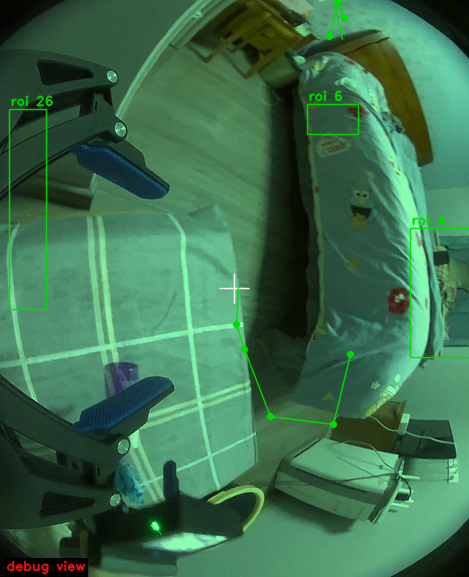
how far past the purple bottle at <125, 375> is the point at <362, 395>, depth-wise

0.251 m.

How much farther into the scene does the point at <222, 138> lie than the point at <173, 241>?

0.372 m.

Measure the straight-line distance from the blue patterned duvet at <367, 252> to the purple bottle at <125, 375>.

0.662 m.

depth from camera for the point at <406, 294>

0.478 m.

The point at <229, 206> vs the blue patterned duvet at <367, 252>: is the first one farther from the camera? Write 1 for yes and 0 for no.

1

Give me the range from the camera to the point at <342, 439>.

1.149 m.

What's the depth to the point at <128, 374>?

0.229 m.

